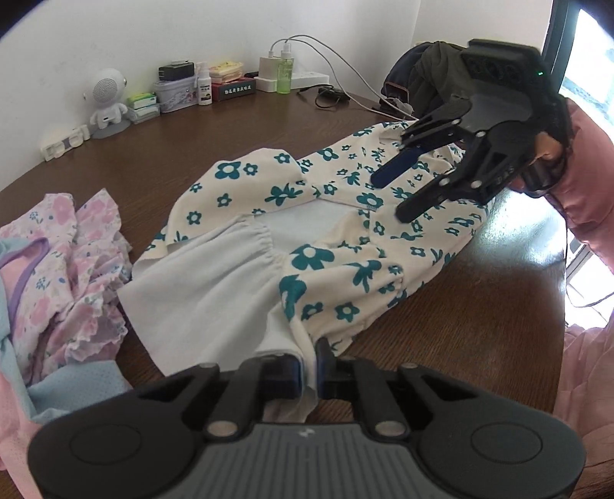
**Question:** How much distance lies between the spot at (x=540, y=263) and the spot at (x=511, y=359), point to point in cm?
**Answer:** 18.6 cm

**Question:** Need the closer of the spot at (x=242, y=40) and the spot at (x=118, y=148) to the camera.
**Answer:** the spot at (x=118, y=148)

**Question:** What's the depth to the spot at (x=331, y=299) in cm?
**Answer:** 15.7 cm

